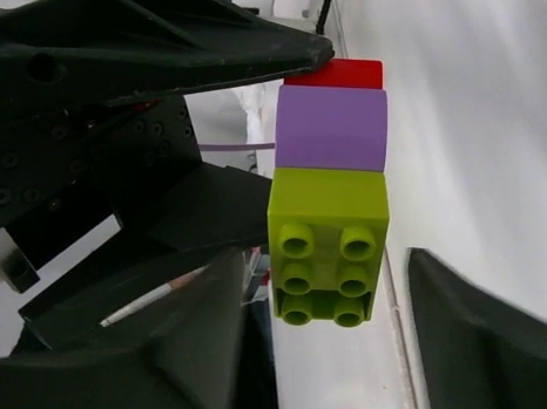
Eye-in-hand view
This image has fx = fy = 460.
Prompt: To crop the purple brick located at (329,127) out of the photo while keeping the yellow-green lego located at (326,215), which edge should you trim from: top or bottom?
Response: top

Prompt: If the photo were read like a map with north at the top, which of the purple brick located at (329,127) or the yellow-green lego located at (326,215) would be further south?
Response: the yellow-green lego

